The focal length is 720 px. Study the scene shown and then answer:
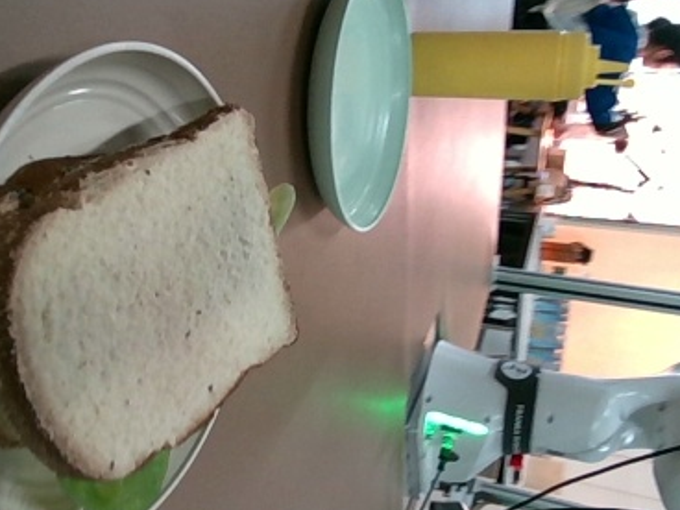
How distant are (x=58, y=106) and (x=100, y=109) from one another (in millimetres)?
24

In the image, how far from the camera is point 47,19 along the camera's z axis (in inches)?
9.78

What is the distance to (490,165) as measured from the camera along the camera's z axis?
4.707 feet

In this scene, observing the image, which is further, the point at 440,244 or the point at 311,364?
the point at 440,244

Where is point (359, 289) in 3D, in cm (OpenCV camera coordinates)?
(1.7, 3.1, 66.7)

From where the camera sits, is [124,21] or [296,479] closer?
[124,21]

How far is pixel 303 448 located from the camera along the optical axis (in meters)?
0.573

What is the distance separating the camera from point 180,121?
31.7 cm

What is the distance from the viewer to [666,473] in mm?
863

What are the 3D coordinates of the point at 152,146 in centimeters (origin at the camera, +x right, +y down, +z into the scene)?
(-6.8, -3.9, 25.2)

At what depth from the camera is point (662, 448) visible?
0.895 metres

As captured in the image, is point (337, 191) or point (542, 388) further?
point (542, 388)

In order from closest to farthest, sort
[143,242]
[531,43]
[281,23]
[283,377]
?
[143,242] < [281,23] < [283,377] < [531,43]

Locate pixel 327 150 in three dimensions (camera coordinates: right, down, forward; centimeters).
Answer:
(-0.9, -6.9, 47.5)

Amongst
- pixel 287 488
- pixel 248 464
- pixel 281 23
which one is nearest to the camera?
pixel 281 23

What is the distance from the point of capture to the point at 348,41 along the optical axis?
1.749 feet

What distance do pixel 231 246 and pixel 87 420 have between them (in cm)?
9.4

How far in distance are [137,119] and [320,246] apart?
10.53 inches

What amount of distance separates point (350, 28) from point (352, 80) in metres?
0.043

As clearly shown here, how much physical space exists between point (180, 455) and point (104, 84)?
0.175 m

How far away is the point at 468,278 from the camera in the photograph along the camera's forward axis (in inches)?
51.59

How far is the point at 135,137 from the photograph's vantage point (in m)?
0.300

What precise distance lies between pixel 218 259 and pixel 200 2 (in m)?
0.142
